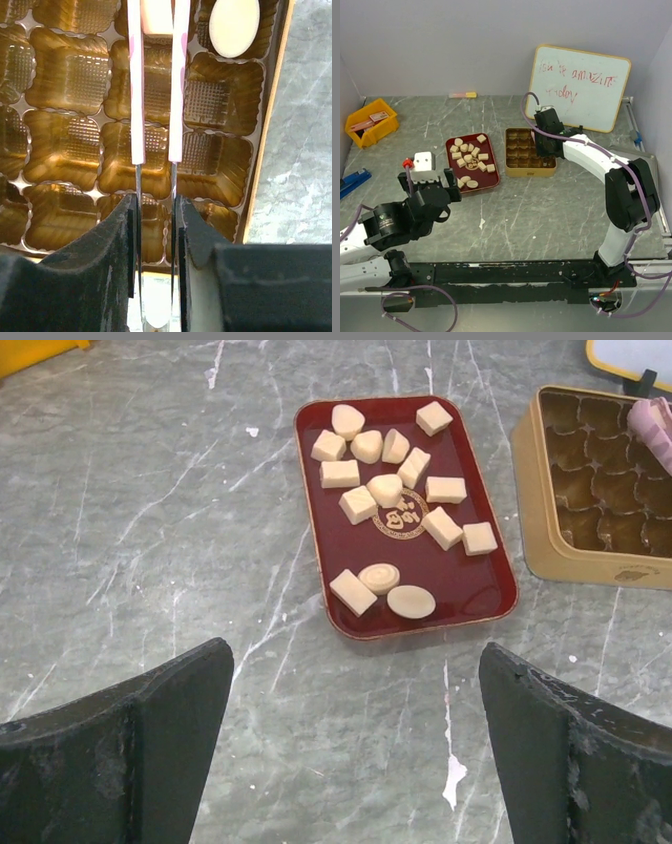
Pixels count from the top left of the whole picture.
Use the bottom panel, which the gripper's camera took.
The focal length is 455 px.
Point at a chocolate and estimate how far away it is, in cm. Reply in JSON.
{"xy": [391, 499], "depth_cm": 41.5}
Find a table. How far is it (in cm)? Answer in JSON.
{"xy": [87, 551], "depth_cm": 36.9}
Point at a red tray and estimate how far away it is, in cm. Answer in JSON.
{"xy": [476, 616], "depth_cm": 39.6}
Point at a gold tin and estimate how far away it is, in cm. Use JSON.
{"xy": [600, 565], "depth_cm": 39.3}
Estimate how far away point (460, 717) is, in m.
0.367
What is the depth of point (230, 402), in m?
0.441
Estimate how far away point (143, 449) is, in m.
0.409
